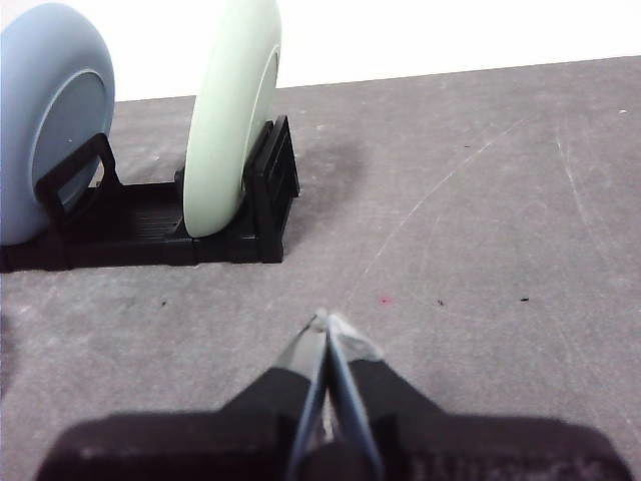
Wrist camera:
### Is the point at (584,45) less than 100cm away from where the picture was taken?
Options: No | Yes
Yes

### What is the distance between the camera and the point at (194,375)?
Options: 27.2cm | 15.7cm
27.2cm

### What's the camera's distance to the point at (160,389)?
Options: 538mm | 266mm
266mm

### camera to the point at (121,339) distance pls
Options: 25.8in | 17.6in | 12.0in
12.0in

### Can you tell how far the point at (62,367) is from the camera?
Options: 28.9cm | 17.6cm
28.9cm

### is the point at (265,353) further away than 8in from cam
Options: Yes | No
Yes

